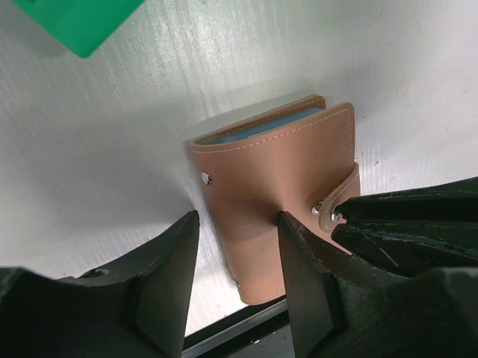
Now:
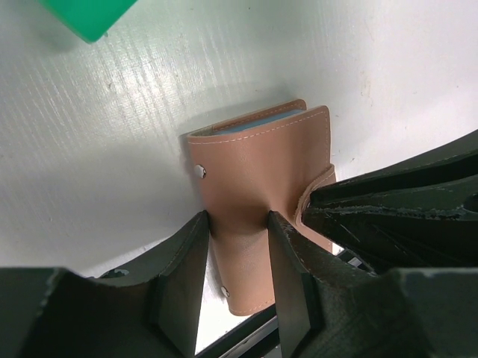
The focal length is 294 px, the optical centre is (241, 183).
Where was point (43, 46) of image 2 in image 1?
[48, 48]
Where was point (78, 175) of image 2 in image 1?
[84, 172]
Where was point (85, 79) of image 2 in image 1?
[90, 80]
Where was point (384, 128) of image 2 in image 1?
[419, 130]
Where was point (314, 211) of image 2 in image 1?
moved
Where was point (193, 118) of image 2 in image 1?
[200, 118]
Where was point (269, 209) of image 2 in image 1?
moved
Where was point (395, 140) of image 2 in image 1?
[431, 143]
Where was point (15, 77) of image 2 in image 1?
[22, 79]
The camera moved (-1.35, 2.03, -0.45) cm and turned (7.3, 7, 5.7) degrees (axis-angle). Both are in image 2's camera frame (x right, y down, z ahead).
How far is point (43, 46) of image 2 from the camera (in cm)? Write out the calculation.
Match in image 1: (48, 48)
Lens distortion: small
Without the rotation = (48, 48) rotated by (-7.3, -7, -5.7) degrees = (-9, 103)
Disparity in y = 103 - 46 = 57 px
Pixels from centre = 103 - 183 = -80 px
Depth = (focal length × move down - pixels from centre × move ahead) / disparity = (294 × 2.03 - (-80) × (-0.45)) / 57 = (596.82 - 36) / 57 = 560.82 / 57 = 9.8 cm
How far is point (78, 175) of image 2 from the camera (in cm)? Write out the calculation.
Match in image 1: (84, 172)
Lens distortion: small
Without the rotation = (84, 172) rotated by (-7.3, -7, -5.7) degrees = (35, 229)
Disparity in y = 229 - 175 = 54 px
Pixels from centre = 229 - 183 = 46 px
Depth = (focal length × move down - pixels from centre × move ahead) / disparity = (294 × 2.03 - 46 × (-0.45)) / 54 = (596.82 - (-20.7)) / 54 = 617.52 / 54 = 11.4 cm
